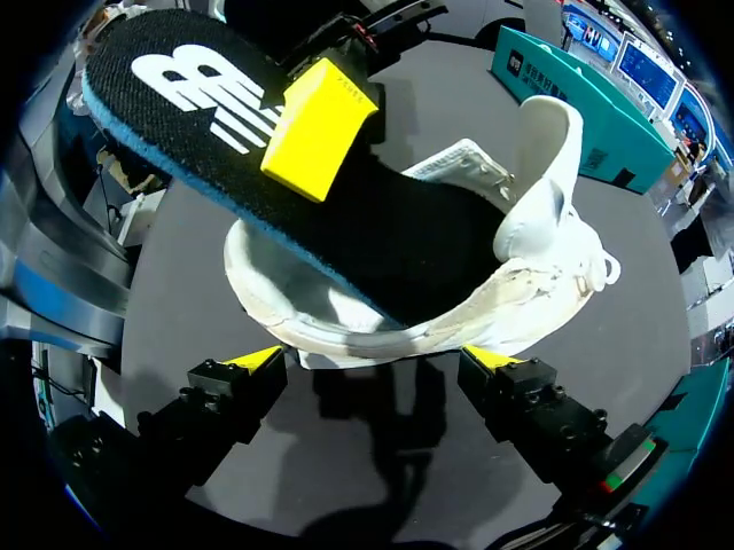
### How far is the insole at <218, 126> from me, looking through this camera? A rough figure will do. Reply in plain English.
The camera is 2 inches from the insole at <218, 126>.

### How far does the camera sit from the point at <439, 435>? A rough figure will do. Reply in plain English.
That's 6 inches.

### Is the point at <184, 236> set back farther from the camera than the point at <204, 312>?
Yes.

### Say whether the point at <334, 442> sits closer to the lens than the sneaker at <506, 285> does.
No.

### Give an estimate of the distance between the insole at <218, 126> and the sneaker at <506, 285>. A rough figure will do. Reply in plain English.
approx 4 inches

